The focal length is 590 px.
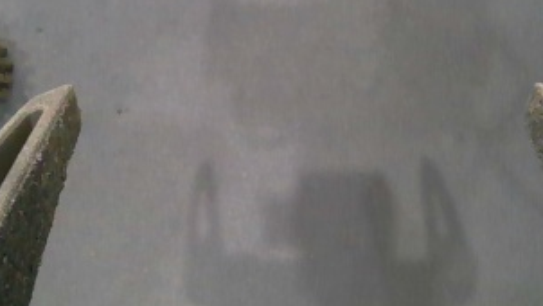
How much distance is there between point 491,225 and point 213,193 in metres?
0.13

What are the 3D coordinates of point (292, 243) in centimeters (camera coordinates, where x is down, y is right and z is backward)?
(4.2, 0.9, -27.3)

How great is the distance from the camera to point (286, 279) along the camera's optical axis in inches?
10.72

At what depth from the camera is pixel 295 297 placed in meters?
0.27

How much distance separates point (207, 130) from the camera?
0.28m

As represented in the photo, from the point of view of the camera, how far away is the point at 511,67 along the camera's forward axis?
0.879ft

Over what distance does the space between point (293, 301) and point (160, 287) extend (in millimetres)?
63

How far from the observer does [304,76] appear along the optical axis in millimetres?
274

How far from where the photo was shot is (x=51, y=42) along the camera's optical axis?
0.28m

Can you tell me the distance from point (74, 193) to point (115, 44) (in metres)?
0.07

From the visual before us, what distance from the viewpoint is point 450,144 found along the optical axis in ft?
0.88

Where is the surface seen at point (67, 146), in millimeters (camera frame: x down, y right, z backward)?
(-1, -43, -121)

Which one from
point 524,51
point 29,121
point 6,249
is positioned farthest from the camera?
point 524,51

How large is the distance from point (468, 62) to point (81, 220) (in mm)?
196

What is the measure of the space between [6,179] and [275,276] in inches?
7.52

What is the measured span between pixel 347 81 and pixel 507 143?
0.08 meters

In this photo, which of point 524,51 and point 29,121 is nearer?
point 29,121

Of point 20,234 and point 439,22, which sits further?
point 439,22

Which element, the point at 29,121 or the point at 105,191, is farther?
the point at 105,191

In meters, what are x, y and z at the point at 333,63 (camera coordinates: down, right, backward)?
(-0.042, 0.029, -0.273)

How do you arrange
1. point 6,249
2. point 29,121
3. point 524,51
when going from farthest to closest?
1. point 524,51
2. point 29,121
3. point 6,249

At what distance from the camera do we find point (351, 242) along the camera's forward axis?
0.889 feet

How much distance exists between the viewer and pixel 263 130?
275 mm
